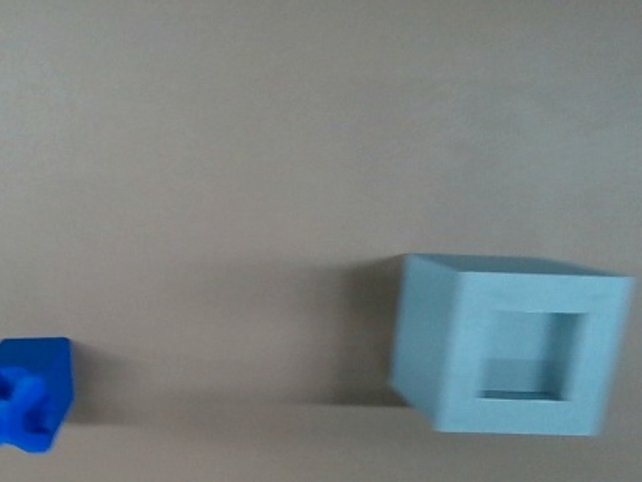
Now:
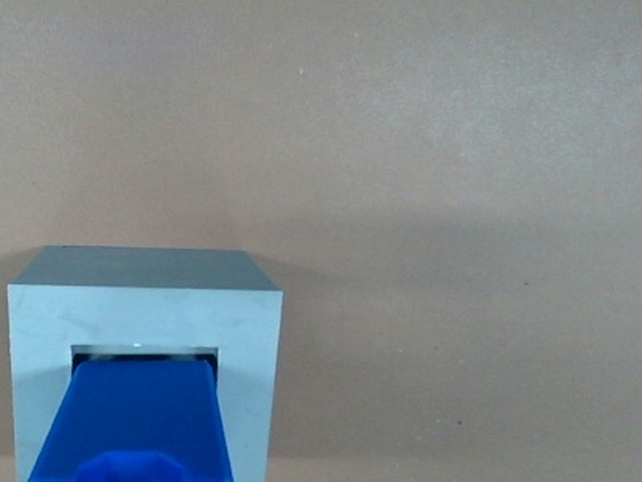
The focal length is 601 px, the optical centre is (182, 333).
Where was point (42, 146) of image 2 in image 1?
[413, 187]
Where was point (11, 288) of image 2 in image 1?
[463, 274]
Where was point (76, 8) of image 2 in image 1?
[448, 98]
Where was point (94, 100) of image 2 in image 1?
[451, 157]
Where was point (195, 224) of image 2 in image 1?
[508, 241]
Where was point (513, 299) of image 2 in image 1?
out of view
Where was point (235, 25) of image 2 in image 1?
[550, 108]
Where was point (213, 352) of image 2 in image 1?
[576, 317]
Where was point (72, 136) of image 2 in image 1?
[433, 180]
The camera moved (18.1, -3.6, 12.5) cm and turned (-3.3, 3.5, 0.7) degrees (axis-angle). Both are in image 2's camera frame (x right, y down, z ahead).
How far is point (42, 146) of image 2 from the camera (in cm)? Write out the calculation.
In image 1: (413, 187)
Lens distortion: small
Corrected for the turn = (413, 187) rotated by (3.3, -3.5, -0.7) degrees = (373, 151)
Disparity in x = 373 - 42 = 331 px
Pixels from centre = 373 - 182 = 191 px
Depth = (focal length * move right - pixels from centre * move ahead) / disparity = (601 * 18.1 - 191 * 12.5) / 331 = (10878.1 - 2387.5) / 331 = 8490.6 / 331 = 25.7 cm
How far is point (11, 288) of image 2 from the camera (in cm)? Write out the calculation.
In image 1: (463, 274)
Lens distortion: small
Corrected for the turn = (463, 274) rotated by (3.3, -3.5, -0.7) degrees = (420, 238)
Disparity in x = 420 - 11 = 409 px
Pixels from centre = 420 - 182 = 238 px
Depth = (focal length * move right - pixels from centre * move ahead) / disparity = (601 * 18.1 - 238 * 12.5) / 409 = (10878.1 - 2975) / 409 = 7903.1 / 409 = 19.3 cm
